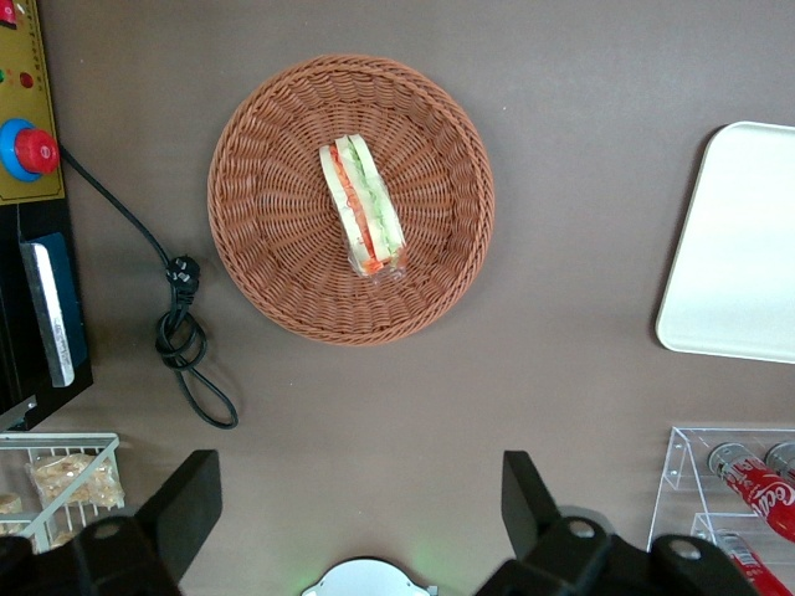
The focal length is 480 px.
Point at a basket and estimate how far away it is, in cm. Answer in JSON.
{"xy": [267, 266], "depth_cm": 54.1}
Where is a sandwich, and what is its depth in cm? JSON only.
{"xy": [362, 205], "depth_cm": 45.2}
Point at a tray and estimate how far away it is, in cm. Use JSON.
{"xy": [739, 248], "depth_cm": 55.4}
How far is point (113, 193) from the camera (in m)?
0.538
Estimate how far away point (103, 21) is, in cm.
48.9
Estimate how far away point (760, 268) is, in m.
0.561
